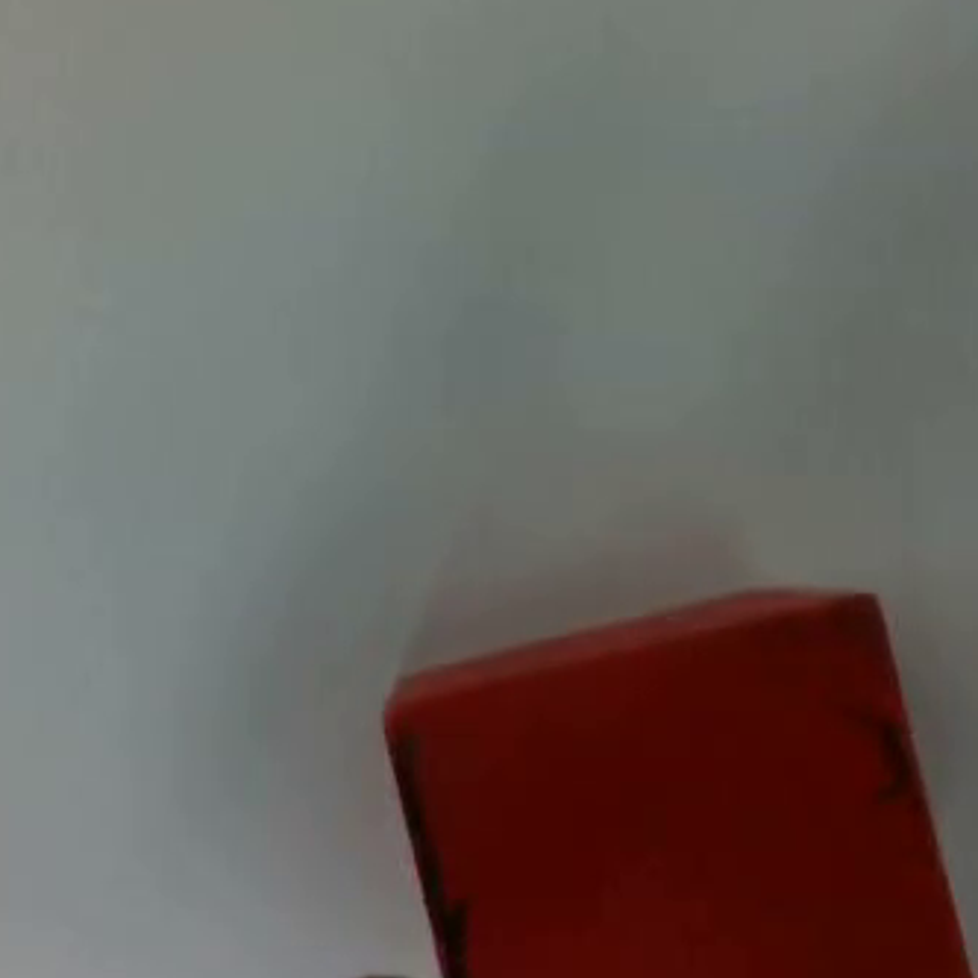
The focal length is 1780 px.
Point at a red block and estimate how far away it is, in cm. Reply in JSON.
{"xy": [691, 906], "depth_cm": 16.3}
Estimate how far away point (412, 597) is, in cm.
22.1
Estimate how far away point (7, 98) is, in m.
0.221
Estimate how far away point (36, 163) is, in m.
0.221
